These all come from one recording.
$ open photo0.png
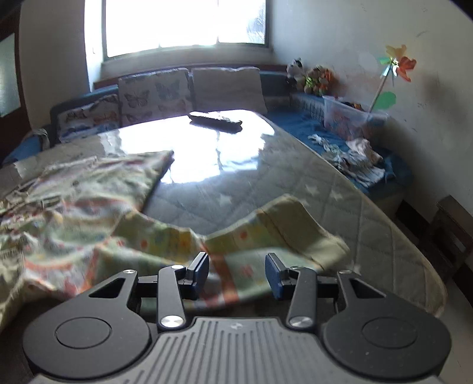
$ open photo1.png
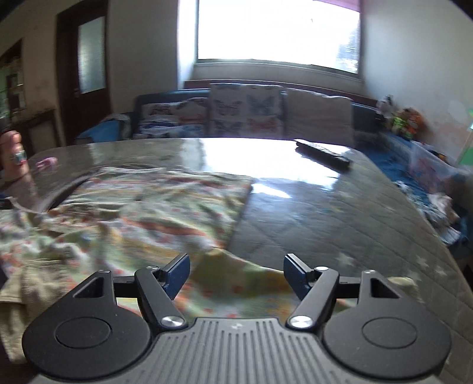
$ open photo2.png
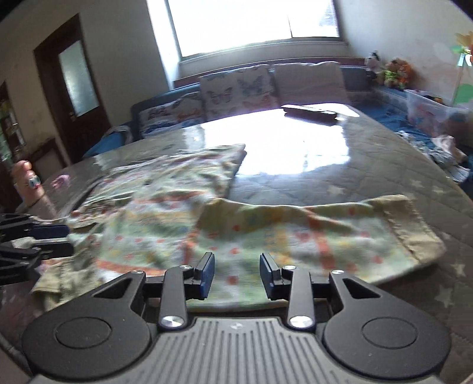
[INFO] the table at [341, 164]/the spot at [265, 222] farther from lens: table at [341, 164]
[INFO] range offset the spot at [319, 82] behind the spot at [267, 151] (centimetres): 114.9
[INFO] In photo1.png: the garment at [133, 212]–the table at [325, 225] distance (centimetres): 27.8
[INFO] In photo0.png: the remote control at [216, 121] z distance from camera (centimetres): 54.3
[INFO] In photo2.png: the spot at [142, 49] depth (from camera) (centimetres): 158.0
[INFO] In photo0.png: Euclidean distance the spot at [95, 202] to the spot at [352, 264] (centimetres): 32.9
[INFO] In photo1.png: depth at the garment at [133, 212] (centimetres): 30.2
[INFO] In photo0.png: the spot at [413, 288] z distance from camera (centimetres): 17.2
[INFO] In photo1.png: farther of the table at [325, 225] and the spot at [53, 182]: spot at [53, 182]
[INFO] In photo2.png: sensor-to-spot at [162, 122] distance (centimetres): 173.8
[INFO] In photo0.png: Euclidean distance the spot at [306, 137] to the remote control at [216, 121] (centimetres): 94.7
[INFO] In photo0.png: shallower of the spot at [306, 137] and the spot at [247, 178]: spot at [247, 178]
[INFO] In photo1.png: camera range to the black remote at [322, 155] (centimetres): 49.5
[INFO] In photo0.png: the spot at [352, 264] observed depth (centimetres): 20.8
